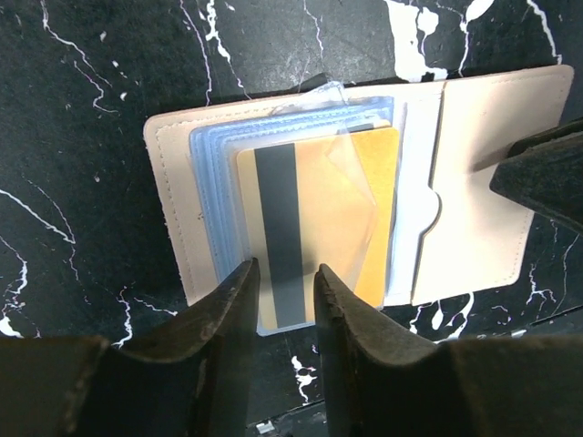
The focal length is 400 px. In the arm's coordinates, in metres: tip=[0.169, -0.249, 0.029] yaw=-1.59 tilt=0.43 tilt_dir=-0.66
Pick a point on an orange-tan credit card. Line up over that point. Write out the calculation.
Orange-tan credit card: pixel (338, 218)
Going straight down, the gripper lands at: (278, 257)
Gap right in the image ~ 0.023 m
Gap up in the image ~ 0.015 m
Image right, in the arm's axes = (cos(yaw), sin(yaw)) = (cos(-1.59), sin(-1.59)) = (-0.019, -1.000)
Image up, in the arm's axes = (-sin(yaw), cos(yaw)) = (1.000, -0.019)
Move = gap right * image right + gap up * image up = 0.023 * (-0.019, -1.000) + 0.015 * (1.000, -0.019) = (0.015, -0.023) m
New position = tip + move = (0.169, -0.249) + (0.015, -0.023) = (0.184, -0.272) m
Length of the move = sqrt(0.015**2 + (-0.023)**2) = 0.027 m
Already lined up (within 0.02 m)? 0.027 >= 0.02, so no
